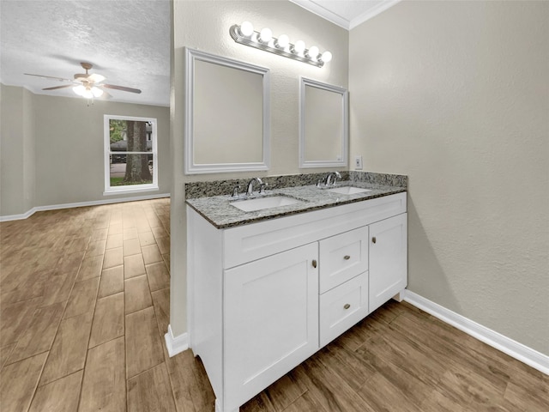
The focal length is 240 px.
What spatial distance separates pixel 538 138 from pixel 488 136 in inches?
8.5

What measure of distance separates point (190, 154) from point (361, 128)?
60.5 inches

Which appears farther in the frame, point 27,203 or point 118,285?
point 27,203

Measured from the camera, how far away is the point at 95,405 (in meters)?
1.12

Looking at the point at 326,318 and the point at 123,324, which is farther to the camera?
the point at 123,324

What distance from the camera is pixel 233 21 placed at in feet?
5.12

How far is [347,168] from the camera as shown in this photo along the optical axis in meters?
2.33

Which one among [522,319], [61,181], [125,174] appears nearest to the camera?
[522,319]

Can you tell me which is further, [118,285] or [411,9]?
[118,285]

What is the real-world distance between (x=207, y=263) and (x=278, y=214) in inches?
16.7

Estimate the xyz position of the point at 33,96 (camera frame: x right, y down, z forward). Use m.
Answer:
(-4.51, -2.04, 4.57)

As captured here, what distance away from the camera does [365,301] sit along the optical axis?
1.62 metres

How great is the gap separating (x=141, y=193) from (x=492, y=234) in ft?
21.1

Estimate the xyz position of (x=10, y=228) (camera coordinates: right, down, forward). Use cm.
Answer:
(-405, 35, 375)

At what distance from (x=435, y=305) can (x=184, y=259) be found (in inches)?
70.4

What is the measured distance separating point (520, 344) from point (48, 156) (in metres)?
7.08

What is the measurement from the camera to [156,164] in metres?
5.98

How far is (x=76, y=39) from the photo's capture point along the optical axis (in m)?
2.66

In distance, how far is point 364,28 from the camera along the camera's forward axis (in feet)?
6.92

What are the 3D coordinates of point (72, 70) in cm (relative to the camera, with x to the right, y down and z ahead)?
(-300, -201, 363)

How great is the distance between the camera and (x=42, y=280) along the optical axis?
2.25m

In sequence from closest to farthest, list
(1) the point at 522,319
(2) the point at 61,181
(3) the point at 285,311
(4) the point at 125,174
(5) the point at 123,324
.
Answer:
(3) the point at 285,311
(1) the point at 522,319
(5) the point at 123,324
(2) the point at 61,181
(4) the point at 125,174

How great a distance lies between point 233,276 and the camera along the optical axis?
1013 millimetres
